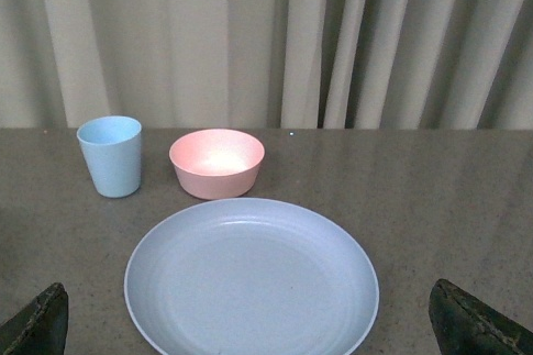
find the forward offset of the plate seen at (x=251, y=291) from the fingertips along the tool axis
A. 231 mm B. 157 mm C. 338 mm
A
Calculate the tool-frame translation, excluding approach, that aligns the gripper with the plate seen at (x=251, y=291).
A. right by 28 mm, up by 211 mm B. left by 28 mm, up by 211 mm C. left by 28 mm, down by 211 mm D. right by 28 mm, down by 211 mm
D
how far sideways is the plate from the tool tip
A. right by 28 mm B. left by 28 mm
A
